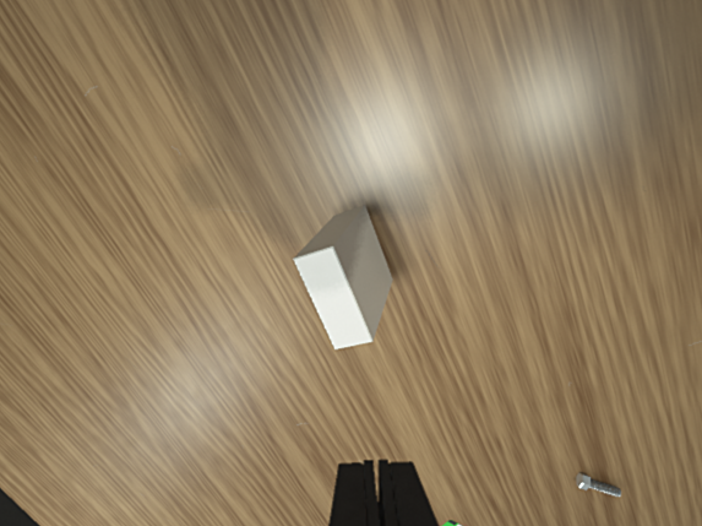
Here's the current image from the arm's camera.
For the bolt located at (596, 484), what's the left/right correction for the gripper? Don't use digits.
Right: twenty-two centimetres
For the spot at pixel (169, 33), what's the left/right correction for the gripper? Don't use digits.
Left: thirteen centimetres
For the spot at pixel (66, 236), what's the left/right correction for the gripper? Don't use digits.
Left: twenty-eight centimetres
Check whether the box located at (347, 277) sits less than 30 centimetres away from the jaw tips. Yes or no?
Yes
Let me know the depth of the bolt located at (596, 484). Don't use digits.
Thirty-seven centimetres
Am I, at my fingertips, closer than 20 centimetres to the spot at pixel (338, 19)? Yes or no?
No
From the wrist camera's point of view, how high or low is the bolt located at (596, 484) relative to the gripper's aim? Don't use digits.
Down: nineteen centimetres
